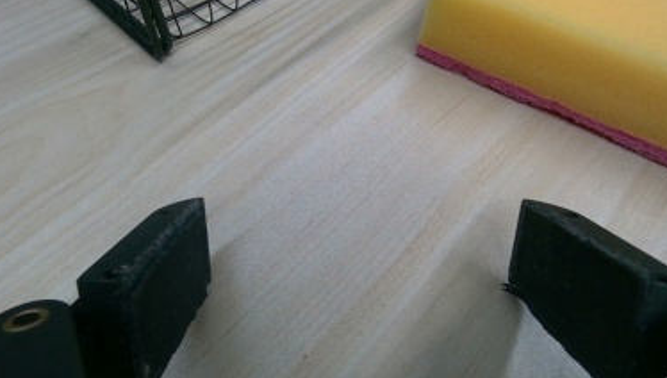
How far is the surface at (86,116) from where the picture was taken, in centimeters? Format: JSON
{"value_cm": 12.9}
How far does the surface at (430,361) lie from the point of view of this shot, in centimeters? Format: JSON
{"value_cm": 9.7}
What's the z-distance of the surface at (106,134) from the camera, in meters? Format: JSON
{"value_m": 0.126}
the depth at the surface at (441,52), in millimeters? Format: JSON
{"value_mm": 141}
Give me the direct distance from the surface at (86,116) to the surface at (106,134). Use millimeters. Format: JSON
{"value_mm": 11}
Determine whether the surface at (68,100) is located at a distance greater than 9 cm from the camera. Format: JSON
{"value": true}
